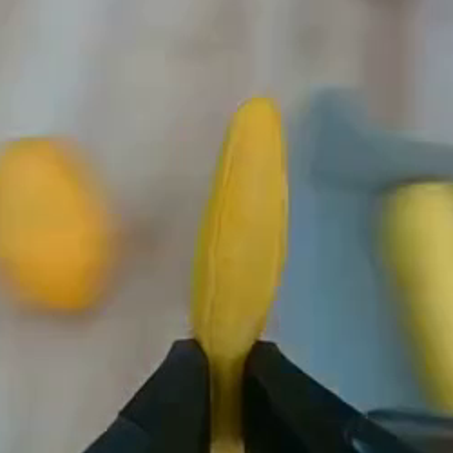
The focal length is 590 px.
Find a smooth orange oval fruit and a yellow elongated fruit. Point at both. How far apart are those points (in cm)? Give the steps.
Smooth orange oval fruit: at (46, 220), depth ≈ 23.3 cm
Yellow elongated fruit: at (240, 258), depth ≈ 10.3 cm
Difference across the image ≈ 6.4 cm
Depth difference = 23.3 - 10.3 = 13.0 cm
Straight-line distance = √(difference across the image² + depth difference²) = √(6.4² + 13.0²) = 14.5 cm
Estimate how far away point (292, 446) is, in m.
0.069
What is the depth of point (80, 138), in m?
0.300
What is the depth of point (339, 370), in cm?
29.0
